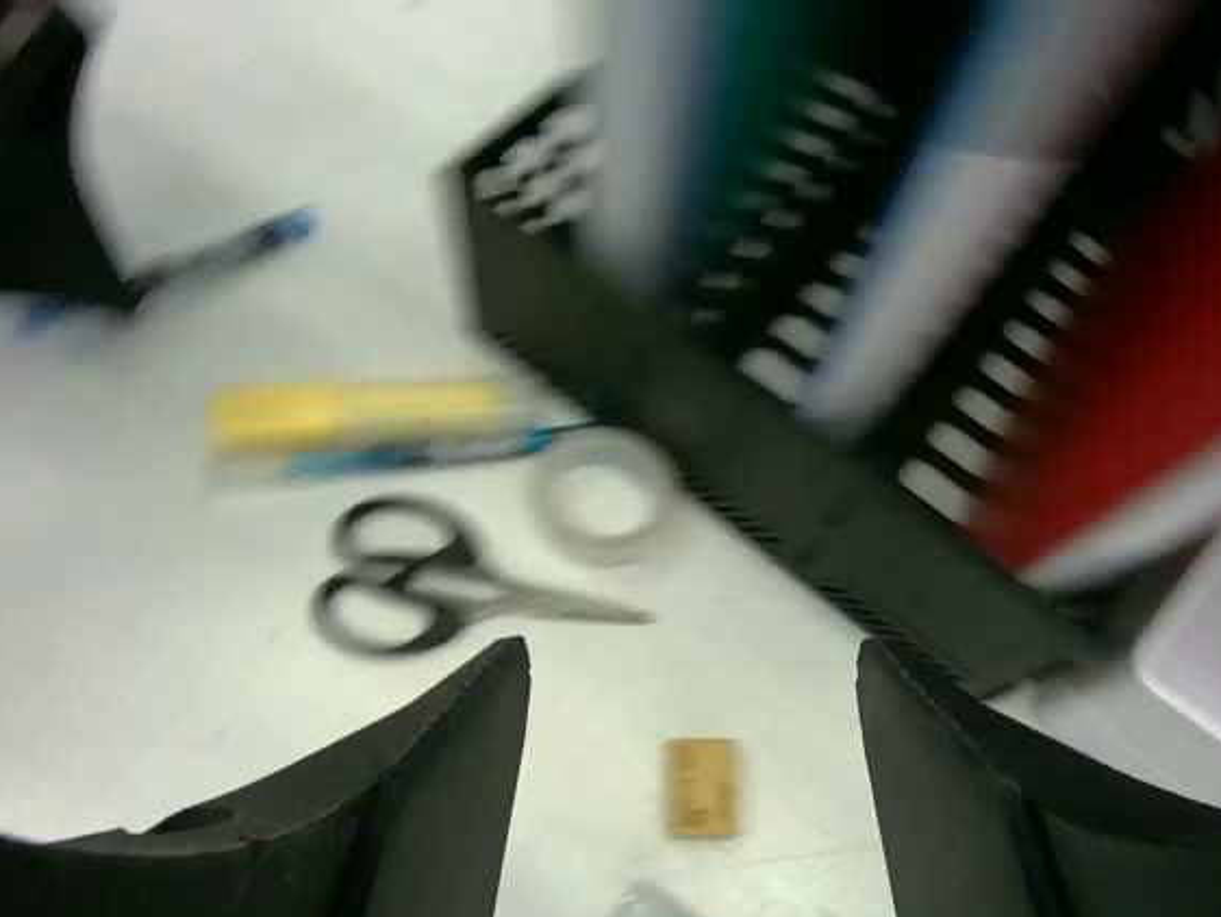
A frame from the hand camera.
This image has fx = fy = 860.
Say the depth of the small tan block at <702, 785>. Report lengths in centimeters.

29.0 cm

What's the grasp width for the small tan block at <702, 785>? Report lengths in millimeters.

26 mm

